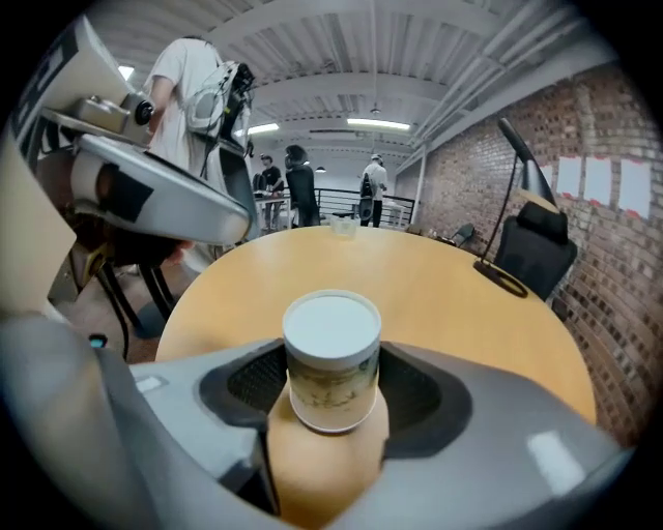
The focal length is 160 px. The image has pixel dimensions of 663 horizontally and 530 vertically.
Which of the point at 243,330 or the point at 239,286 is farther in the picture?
the point at 239,286

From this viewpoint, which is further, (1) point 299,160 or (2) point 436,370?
(1) point 299,160

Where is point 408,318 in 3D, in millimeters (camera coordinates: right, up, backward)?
(118, -85, -224)

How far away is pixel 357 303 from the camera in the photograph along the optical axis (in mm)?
94

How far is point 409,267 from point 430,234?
3.413 metres

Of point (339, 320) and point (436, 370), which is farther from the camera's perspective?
point (339, 320)

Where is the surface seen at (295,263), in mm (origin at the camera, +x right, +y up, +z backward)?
(-88, 2, -362)

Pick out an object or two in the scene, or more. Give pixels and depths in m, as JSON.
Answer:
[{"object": "cup", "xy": [333, 356], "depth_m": 0.065}]

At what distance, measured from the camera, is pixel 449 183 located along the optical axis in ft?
7.829

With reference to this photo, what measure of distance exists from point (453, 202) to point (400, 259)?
9.413ft

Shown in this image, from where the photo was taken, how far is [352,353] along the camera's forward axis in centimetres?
6.7

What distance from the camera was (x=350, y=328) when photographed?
0.259 ft

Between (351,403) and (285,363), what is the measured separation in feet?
0.159

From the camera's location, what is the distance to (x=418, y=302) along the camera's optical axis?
261 millimetres

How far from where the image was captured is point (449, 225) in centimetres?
239.5

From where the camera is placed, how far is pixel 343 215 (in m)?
1.464

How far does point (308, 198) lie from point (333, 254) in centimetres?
102.4

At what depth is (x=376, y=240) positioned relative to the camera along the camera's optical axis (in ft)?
1.962
